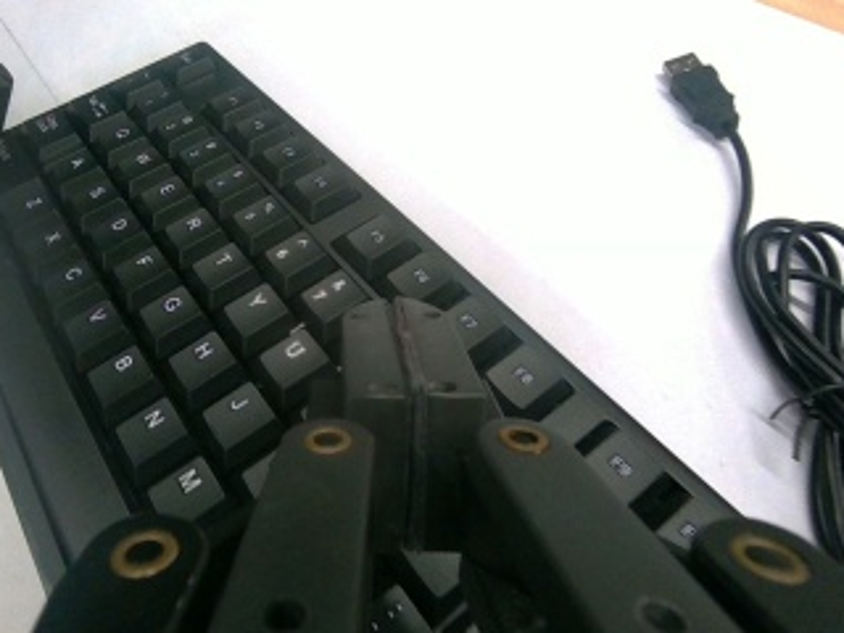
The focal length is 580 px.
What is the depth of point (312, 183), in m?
0.179
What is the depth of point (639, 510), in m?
0.119
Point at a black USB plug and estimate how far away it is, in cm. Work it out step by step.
Position in the image: (700, 93)
Edge pixels: (686, 108), (719, 81)
Apparent size = √((719 − 686)² + (108 − 81)²) = 43 px
Real size ≈ 1.6 cm
Depth = focal length × real size ÷ apparent size = 580 × 1.6 ÷ 43 = 21.6 cm
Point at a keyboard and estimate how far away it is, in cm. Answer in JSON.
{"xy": [159, 241], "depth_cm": 17.7}
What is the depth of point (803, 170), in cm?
20.6
